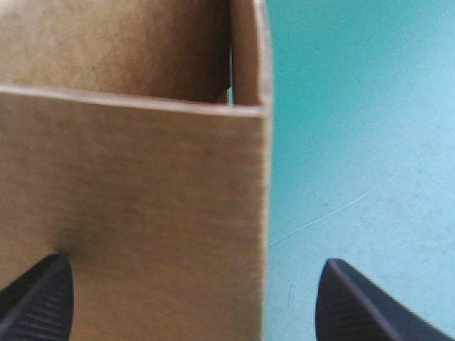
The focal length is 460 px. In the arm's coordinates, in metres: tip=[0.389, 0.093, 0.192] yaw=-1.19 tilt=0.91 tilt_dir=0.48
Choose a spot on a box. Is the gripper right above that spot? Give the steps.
Box: pixel (126, 199)
Spot straight below the gripper: (195, 289)
Gap right in the image ≈ -0.012 m
Gap up in the image ≈ 0.009 m
Image right, in the arm's axes = (cos(yaw), sin(yaw)) = (cos(-1.19), sin(-1.19)) = (0.372, -0.928)
Image up, in the arm's axes = (-sin(yaw), cos(yaw)) = (0.928, 0.372)
Move = gap right · image right + gap up · image up = -0.012 · (0.372, -0.928) + 0.009 · (0.928, 0.372) = (0.004, 0.014) m
Goal = tip + move = (0.389, 0.093) + (0.004, 0.014) = (0.393, 0.107) m
Length of the move = √(0.004² + 0.014²) = 0.015 m
Lined up (within 0.02 m)? 0.015 < 0.02, so yes
